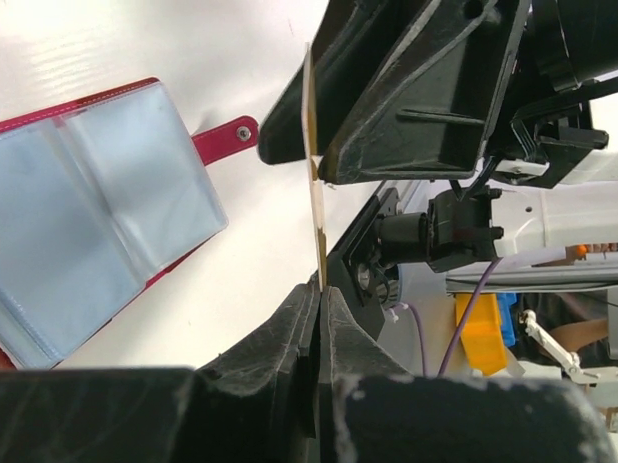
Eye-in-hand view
Q1. Going by the picture, should the card holder at (59, 207) be shifted left or right to make it less off-centre?
A. left
B. right
A1. B

Q2. Want the card holder at (59, 207) closer to the image centre? Push it from which side, left or right?
A. right
B. left
A2. B

